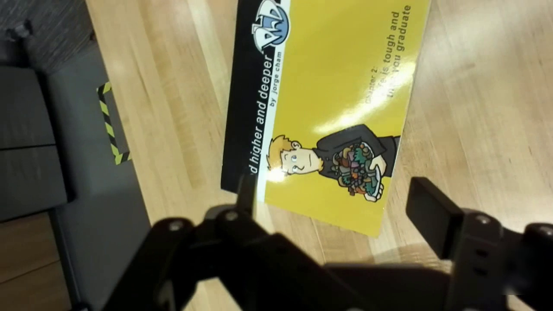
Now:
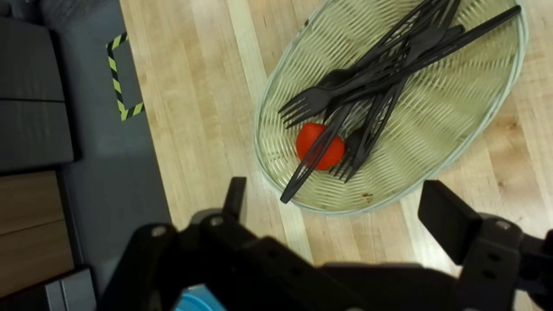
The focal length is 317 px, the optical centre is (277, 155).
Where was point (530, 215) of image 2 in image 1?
out of view
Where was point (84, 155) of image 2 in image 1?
[78, 195]
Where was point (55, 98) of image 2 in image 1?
[45, 142]
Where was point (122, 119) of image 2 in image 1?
[117, 163]
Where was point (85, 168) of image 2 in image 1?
[79, 209]
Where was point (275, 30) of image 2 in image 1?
hidden
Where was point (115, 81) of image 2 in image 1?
[107, 125]
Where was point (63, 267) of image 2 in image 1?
[62, 308]
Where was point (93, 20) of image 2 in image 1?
[81, 61]
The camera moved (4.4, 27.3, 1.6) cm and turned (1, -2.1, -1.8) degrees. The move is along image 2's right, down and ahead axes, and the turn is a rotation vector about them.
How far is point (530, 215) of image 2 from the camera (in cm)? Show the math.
Same point in image 1: out of view, so can't triangulate
Estimated depth ≈ 25.9 cm
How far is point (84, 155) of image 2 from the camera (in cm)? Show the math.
Same point in image 1: (78, 195)
Lens distortion: small
With the camera's turn undone = (78, 195) rotated by (-1, 2.1, 1.8) degrees = (92, 194)
Shift in y = 194 − 155 = 39 px
Pixels from centre = 194 − 155 = 39 px
Depth = (focal length × move down − pixels from centre × move ahead) / shift = (317 × 27.3 − 39 × 1.6) / 39 = (8654.1 − 62.4) / 39 = 8591.7 / 39 = 220.3 cm
